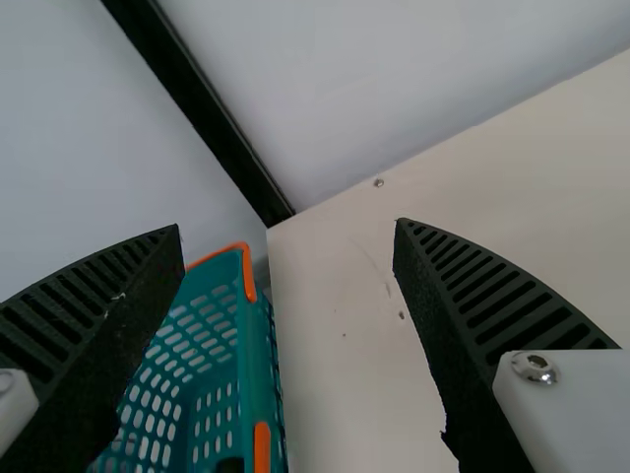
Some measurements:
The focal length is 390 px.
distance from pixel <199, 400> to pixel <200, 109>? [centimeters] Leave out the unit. 42.1
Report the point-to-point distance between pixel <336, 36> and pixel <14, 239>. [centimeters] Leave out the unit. 55.5
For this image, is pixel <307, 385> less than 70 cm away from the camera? yes
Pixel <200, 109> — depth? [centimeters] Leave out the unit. 46.8
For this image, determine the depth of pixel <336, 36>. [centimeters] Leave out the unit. 48.2
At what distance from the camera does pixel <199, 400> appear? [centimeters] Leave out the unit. 57.8
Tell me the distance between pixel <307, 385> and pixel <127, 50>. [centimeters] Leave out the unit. 42.8
